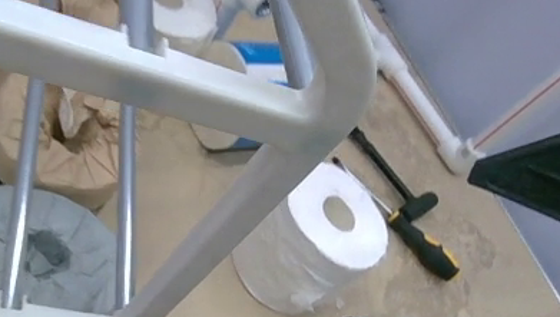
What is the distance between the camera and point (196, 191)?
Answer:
63.3 cm
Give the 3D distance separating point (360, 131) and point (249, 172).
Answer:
64.7 cm
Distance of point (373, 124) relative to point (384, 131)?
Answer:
1.9 cm
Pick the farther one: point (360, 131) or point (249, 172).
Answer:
Point (360, 131)
